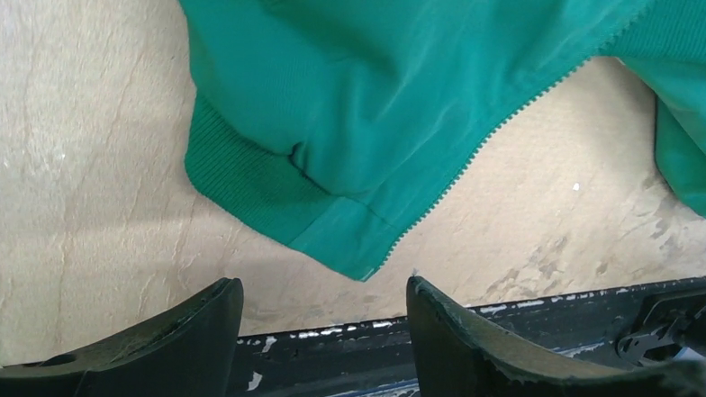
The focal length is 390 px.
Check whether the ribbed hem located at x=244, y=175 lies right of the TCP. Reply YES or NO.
NO

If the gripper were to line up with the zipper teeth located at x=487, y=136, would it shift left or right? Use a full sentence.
With the gripper as reference, the zipper teeth located at x=487, y=136 sits to the right.

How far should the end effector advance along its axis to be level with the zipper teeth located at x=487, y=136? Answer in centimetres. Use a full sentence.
The forward distance from the fingertips along the tool axis to the zipper teeth located at x=487, y=136 is 9.5 cm.

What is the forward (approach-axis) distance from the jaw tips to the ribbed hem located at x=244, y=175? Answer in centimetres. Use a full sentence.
Counting only the direction the gripper points, the ribbed hem located at x=244, y=175 is ahead of the jaw tips by 4.6 cm.

